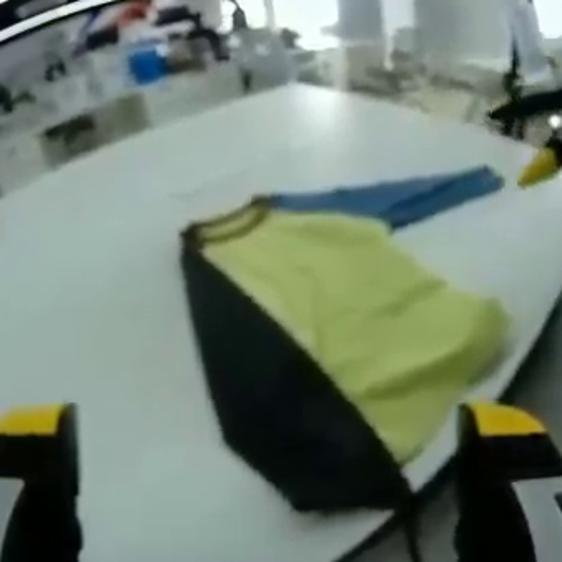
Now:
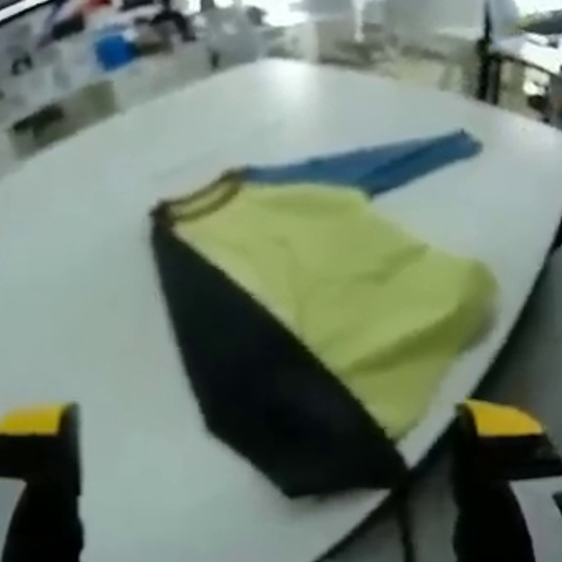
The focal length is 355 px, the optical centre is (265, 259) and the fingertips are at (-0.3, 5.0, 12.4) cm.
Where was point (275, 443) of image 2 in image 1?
[288, 460]
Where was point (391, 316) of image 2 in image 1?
[405, 347]
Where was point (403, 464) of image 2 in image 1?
[408, 487]
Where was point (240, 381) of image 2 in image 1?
[259, 400]
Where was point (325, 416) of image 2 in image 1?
[337, 439]
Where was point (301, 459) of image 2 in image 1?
[311, 477]
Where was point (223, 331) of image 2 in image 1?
[246, 353]
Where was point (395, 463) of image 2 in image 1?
[400, 485]
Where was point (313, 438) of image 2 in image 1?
[324, 457]
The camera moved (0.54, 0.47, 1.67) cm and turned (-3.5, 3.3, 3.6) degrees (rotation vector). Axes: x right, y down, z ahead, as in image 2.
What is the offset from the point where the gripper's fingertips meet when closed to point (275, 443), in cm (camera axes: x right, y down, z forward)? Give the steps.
In image 1: (288, 460)
Lens distortion: too large to triangulate
Depth by eye ≈ 23.4 cm
Right of the camera ≈ 0.7 cm
Down from the camera ≈ 13.4 cm
Offset = (right, down, depth) − fingertips = (0.7, 13.4, 23.4) − (-0.3, 5.0, 12.4) = (1.0, 8.4, 11.0) cm
If I closed now, would that point be between the fingertips? no
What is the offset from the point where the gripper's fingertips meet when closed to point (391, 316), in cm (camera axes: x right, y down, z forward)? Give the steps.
In image 1: (405, 347)
Lens distortion: too large to triangulate
Depth by eye ≈ 31.3 cm
Right of the camera ≈ 11.8 cm
Down from the camera ≈ 5.3 cm
Offset = (right, down, depth) − fingertips = (11.8, 5.3, 31.3) − (-0.3, 5.0, 12.4) = (12.1, 0.3, 18.9) cm
If I closed now, would that point be between the fingertips? no
